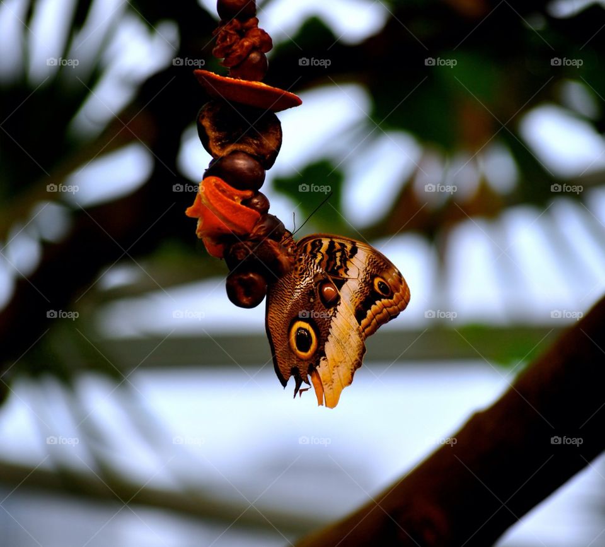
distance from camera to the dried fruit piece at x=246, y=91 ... 556 mm
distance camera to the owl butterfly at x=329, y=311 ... 592 mm
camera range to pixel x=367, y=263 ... 605 mm
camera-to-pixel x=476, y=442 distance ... 557 mm
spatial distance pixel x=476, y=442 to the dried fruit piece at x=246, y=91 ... 202 mm
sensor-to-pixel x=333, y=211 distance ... 760 mm
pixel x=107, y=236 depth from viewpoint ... 698 mm
